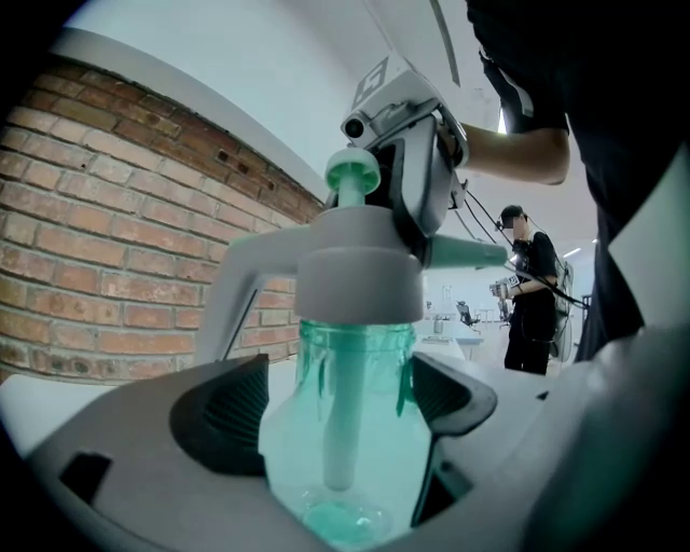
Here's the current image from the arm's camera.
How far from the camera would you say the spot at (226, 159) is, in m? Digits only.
0.368
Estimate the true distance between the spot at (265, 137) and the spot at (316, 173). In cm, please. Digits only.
21.2
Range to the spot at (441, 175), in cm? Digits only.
6.8
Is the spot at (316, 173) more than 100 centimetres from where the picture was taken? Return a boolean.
false
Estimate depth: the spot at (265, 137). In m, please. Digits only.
0.367
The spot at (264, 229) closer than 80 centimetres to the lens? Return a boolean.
true
